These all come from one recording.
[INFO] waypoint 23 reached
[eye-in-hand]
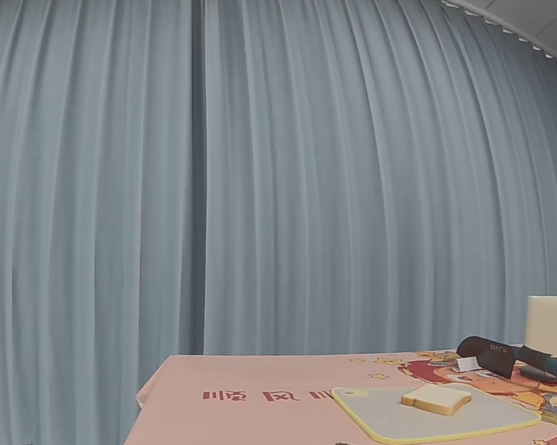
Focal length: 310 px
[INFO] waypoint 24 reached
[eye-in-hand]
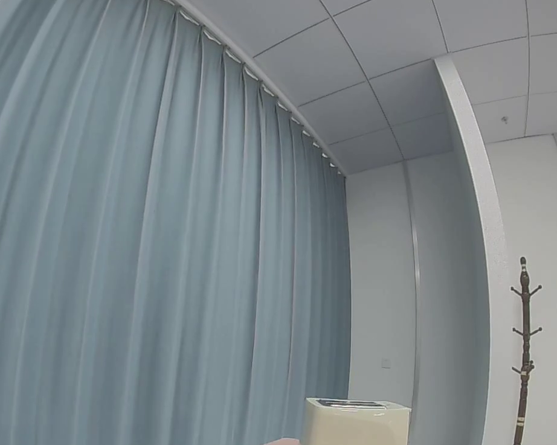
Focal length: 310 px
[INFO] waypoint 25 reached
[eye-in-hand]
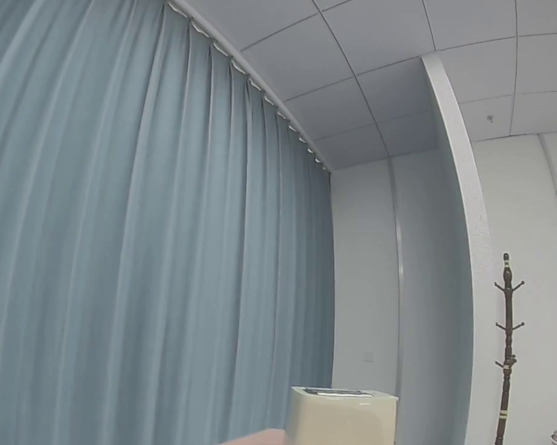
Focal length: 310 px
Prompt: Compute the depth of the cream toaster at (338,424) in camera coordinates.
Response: 0.57 meters

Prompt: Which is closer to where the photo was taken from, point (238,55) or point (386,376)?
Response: point (238,55)

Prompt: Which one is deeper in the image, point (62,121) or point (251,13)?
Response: point (251,13)

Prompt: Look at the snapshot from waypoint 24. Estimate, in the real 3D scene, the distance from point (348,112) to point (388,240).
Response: 1.23 meters

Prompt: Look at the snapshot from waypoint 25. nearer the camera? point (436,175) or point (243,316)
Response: point (243,316)

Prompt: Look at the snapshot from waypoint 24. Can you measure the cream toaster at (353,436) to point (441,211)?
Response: 2.84 meters

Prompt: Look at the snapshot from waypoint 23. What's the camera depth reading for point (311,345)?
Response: 1.29 meters

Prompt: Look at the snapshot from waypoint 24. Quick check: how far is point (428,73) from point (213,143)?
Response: 1.73 meters

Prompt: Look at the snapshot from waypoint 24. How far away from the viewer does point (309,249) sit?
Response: 2.40 meters

